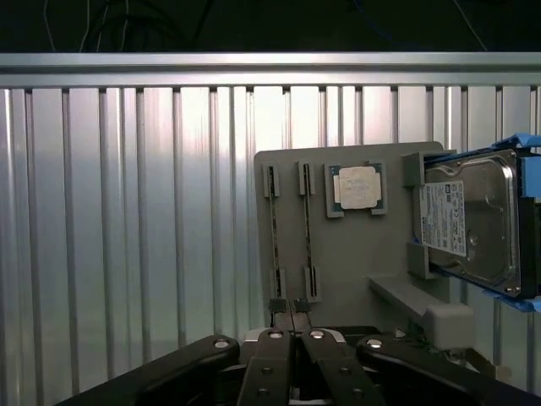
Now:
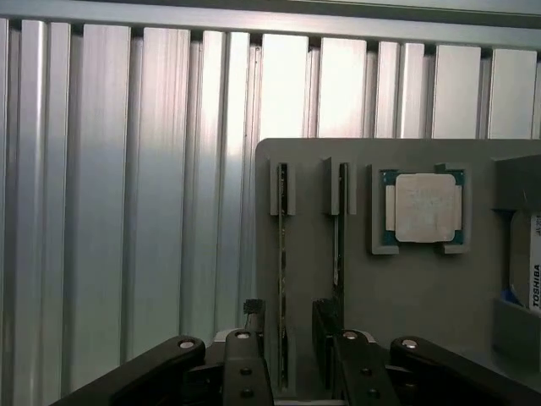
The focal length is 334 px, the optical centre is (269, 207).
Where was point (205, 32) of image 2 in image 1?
[218, 88]
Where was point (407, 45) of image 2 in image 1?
[343, 87]
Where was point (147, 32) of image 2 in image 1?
[182, 90]
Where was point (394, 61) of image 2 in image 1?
[336, 97]
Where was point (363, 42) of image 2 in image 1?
[317, 87]
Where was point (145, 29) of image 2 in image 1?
[181, 88]
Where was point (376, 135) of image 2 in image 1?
[328, 144]
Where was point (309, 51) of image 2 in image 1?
[283, 94]
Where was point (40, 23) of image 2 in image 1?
[117, 89]
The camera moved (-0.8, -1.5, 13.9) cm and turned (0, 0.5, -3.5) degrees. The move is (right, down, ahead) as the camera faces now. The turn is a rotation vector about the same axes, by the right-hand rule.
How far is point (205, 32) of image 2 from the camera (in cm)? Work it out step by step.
In image 1: (218, 88)
Lens distortion: small
With the camera's turn undone = (218, 88) rotated by (0, -0.5, 3.5) degrees = (222, 85)
Parallax in y = 85 - 32 = 53 px
Pixels from centre = 85 - 207 = -122 px
Depth = (focal length * move down - pixels from centre * move ahead) / parallax = (334 * (-1.5) - (-122) * 13.9) / 53 = (-501 - (-1695.8)) / 53 = 1194.8 / 53 = 22.5 cm
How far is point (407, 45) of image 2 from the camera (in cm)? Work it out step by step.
In image 1: (343, 87)
Lens distortion: small
With the camera's turn undone = (343, 87) rotated by (0, -0.5, 3.5) degrees = (347, 92)
Parallax in x = 347 - 407 = -60 px
Pixels from centre = 347 - 269 = 78 px
Depth = (focal length * move right - pixels from centre * move ahead) / parallax = (334 * (-0.8) - 78 * 13.9) / (-60) = (-267.2 - 1084.2) / (-60) = -1351.4 / (-60) = 22.5 cm
